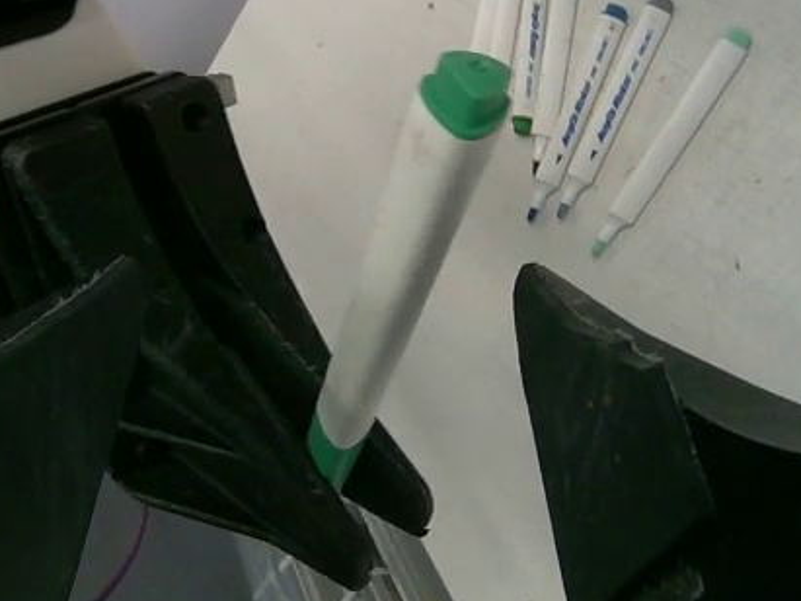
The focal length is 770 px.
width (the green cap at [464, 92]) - 0.4 in.
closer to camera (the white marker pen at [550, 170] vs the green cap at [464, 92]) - The green cap.
